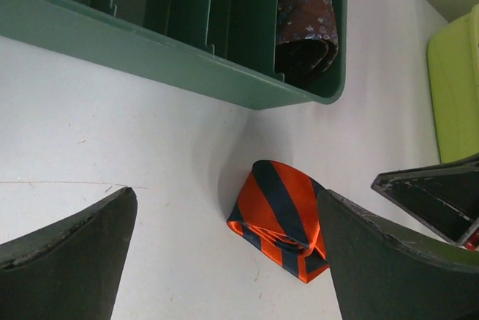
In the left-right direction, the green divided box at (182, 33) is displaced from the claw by 1.2 inches to the left.
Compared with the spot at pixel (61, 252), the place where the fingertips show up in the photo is higher.
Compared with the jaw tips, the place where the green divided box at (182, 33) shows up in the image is higher.
